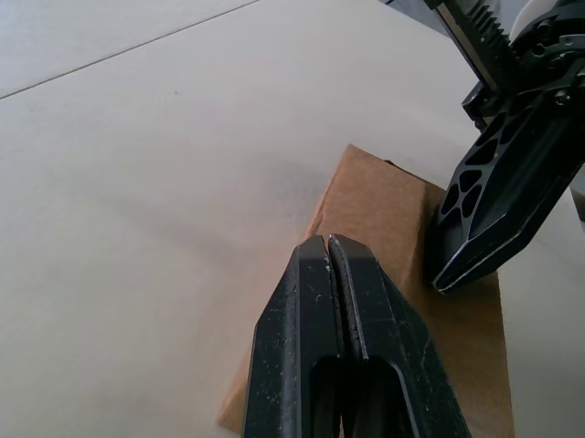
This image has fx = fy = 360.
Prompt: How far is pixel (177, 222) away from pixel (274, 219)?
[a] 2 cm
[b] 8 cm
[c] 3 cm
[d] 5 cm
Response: [d]

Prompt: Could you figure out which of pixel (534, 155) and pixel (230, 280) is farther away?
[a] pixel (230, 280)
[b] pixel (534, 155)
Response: [a]

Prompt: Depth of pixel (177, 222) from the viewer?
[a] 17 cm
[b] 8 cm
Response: [a]

